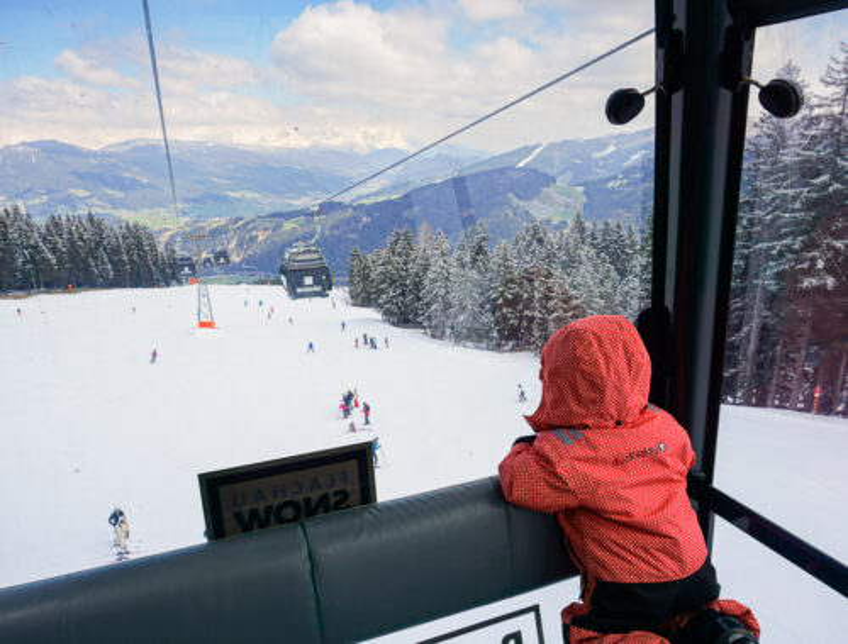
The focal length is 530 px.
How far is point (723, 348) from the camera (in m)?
1.614
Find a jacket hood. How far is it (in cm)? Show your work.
Pixel: (592, 375)
Opposite edges: (536, 431), (636, 331)
Span in pixels = √((636 − 536)² + (431 − 331)²) = 141 px
Real span ≈ 29.0 cm
Depth = focal length × real span / span in pixels = 530 × 29.0 / 141 = 109.0 cm
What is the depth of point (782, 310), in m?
1.523
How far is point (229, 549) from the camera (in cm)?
107.5
